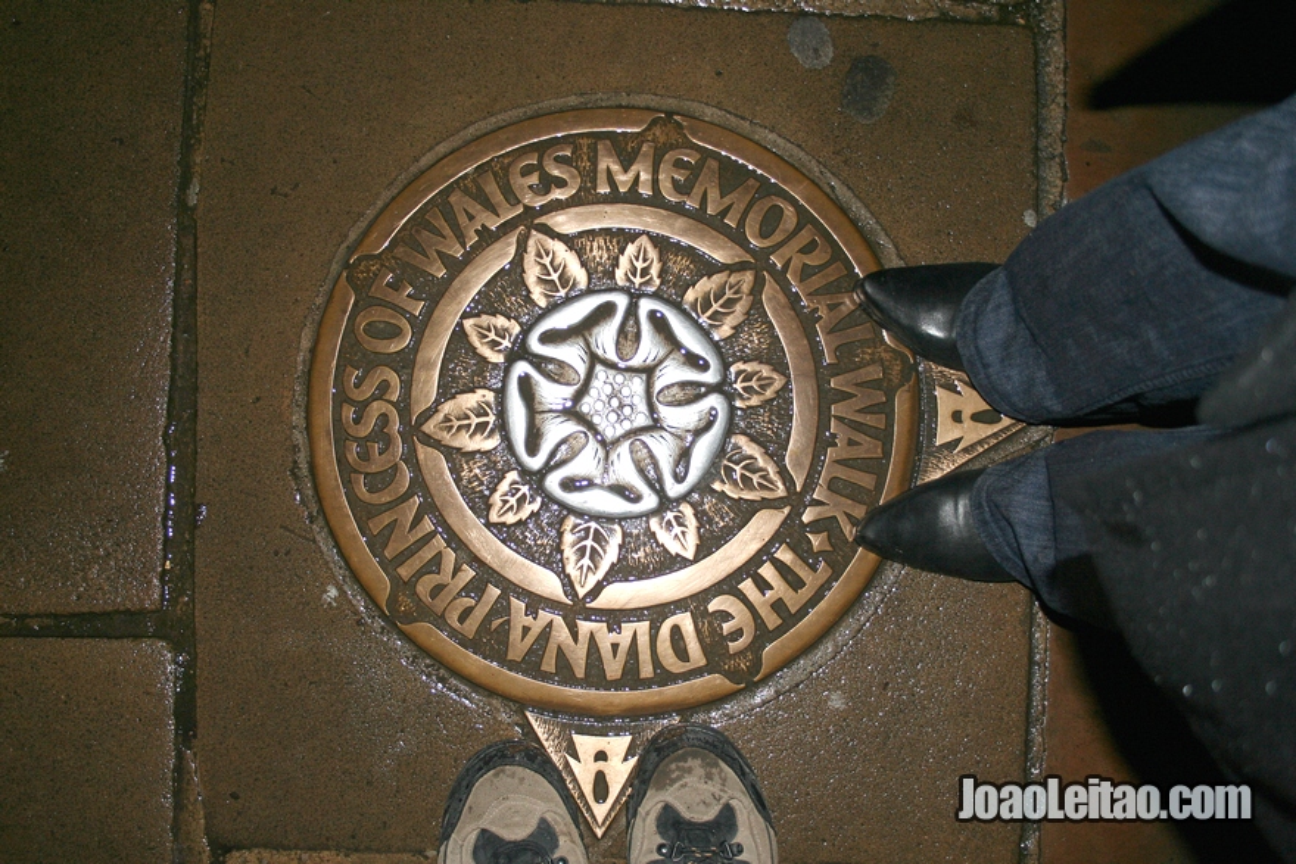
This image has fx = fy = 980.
1. longest dimension the engraved leaf at pixel [588, 551]
2.3 in
2. Looking at the bronze memorial plaque at pixel [608, 414], how wide is it?
18.2 in
3. Does the engraved leaf at pixel [588, 551] surpass 4 in in width? (yes/no)
no
